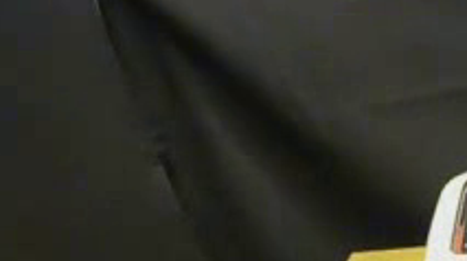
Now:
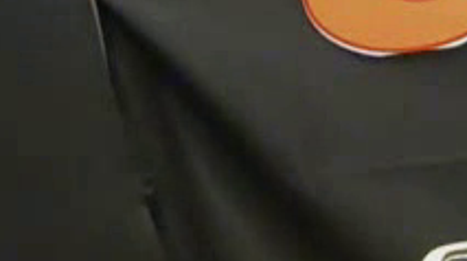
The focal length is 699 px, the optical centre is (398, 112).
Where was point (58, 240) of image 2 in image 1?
[72, 207]
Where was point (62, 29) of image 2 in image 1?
out of view
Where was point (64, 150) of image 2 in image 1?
[68, 114]
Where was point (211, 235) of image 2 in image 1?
[230, 189]
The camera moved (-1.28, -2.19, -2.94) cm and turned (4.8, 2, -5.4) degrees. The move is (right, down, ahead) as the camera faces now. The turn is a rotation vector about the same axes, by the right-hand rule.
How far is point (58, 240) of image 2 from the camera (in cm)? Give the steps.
In image 1: (72, 207)
Lens distortion: too large to triangulate
Depth ≈ 72.4 cm
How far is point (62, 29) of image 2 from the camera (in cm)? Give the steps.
In image 1: out of view, so can't triangulate
Depth ≈ 73.4 cm
